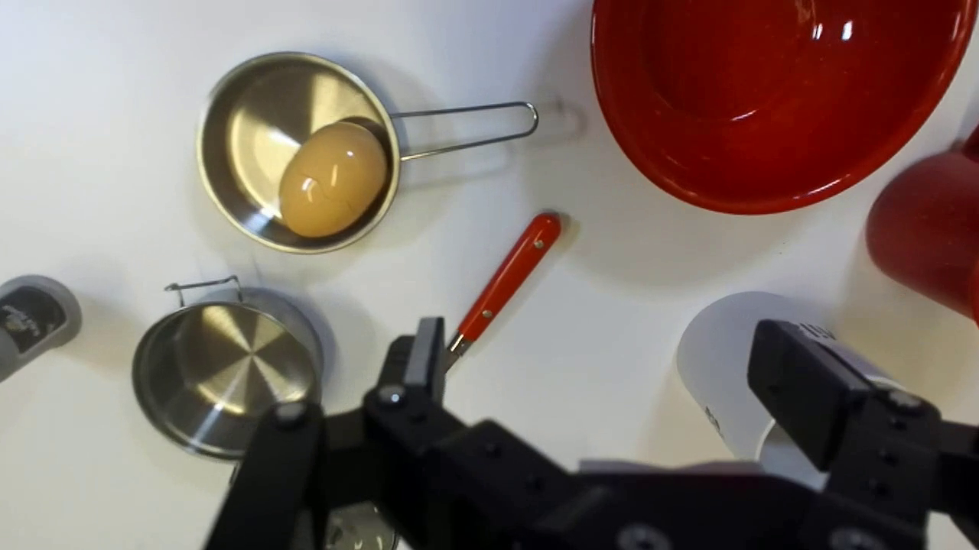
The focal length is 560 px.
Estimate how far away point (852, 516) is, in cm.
7.6
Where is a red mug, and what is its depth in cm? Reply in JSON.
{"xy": [922, 222], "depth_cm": 28.3}
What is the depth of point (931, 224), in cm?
27.7
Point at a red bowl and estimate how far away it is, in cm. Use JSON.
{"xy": [766, 94], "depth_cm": 29.2}
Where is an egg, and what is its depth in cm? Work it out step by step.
Pixel: (334, 174)
Edges: (293, 231), (369, 131)
Span in pixels = sqrt((369 - 293)^2 + (231 - 131)^2) = 126 px
Real span ≈ 6.3 cm
Distance from the camera = focal length * real span / span in pixels = 560 * 6.3 / 126 = 28.0 cm
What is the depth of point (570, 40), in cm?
28.7
